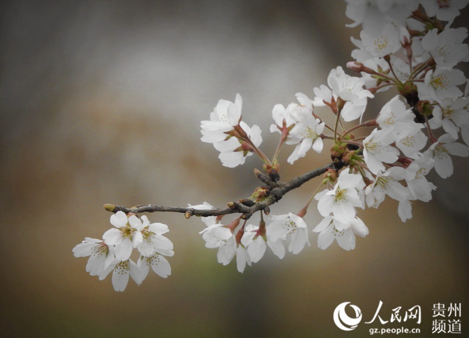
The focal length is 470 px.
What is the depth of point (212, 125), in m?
0.318
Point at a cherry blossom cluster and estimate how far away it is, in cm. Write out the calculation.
Position in the image: (124, 248)
Edges: (75, 256), (171, 243)
Apparent size = √((171 - 75)² + (256 - 243)²) = 97 px
Physical size ≈ 5.7 cm
Distance from the camera = focal length · physical size / apparent size = 470 · 5.7 / 97 = 27.6 cm
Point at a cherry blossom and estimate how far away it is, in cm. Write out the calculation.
Position in the image: (340, 232)
Edges: (314, 231), (367, 230)
Apparent size = √((367 - 314)² + (231 - 230)²) = 53 px
Physical size ≈ 3.4 cm
Distance from the camera = focal length · physical size / apparent size = 470 · 3.4 / 53 = 30.2 cm
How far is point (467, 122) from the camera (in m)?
0.301
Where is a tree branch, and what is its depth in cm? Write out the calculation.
Position in the image: (235, 205)
Edges: (106, 209), (342, 166)
Apparent size = √((342 - 106)² + (209 - 166)²) = 240 px
Physical size ≈ 14.5 cm
Distance from the camera = focal length · physical size / apparent size = 470 · 14.5 / 240 = 28.4 cm
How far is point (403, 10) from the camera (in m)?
0.248
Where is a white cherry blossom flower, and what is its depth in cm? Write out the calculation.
Position in the image: (345, 94)
Edges: (321, 85), (366, 105)
Apparent size = √((366 - 321)² + (105 - 85)²) = 49 px
Physical size ≈ 3.2 cm
Distance from the camera = focal length · physical size / apparent size = 470 · 3.2 / 49 = 30.7 cm
